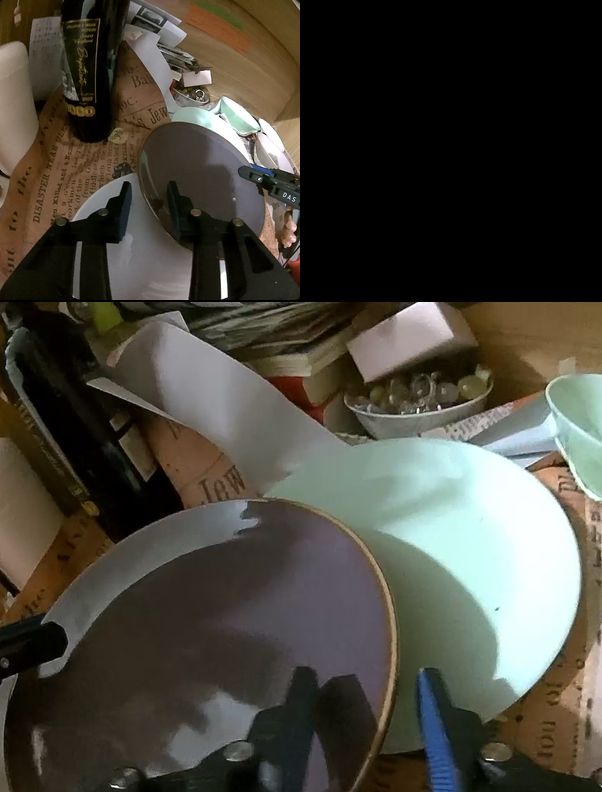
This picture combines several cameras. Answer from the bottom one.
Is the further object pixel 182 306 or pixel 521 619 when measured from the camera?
pixel 182 306

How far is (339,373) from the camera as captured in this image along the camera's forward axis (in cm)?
24.7

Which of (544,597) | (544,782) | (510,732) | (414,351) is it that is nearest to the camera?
(544,782)

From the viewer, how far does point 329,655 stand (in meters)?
0.131

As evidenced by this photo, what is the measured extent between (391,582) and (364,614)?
0.049 m

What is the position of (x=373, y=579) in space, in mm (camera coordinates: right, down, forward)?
(26, 12, 133)

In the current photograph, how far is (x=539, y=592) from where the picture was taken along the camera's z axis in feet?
0.436

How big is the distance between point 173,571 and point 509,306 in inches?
11.04

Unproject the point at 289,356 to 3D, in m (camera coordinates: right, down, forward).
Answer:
(-0.012, -0.124, 0.229)

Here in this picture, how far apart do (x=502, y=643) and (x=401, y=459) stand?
0.426 feet

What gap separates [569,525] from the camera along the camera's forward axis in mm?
139

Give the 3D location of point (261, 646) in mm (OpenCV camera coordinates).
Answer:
(-17, 40, 153)

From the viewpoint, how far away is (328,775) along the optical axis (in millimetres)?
92

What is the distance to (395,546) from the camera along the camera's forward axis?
18.8cm

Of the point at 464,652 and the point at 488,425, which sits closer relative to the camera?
the point at 464,652

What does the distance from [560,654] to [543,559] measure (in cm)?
4.3

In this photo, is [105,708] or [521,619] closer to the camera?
[521,619]

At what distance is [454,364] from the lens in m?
0.219

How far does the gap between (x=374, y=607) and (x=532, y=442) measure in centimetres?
15.8

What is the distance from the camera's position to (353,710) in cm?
10.7

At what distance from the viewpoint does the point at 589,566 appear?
139 mm

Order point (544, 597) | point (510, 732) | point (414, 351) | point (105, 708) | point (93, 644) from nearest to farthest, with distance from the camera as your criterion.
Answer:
point (510, 732) < point (544, 597) < point (105, 708) < point (93, 644) < point (414, 351)
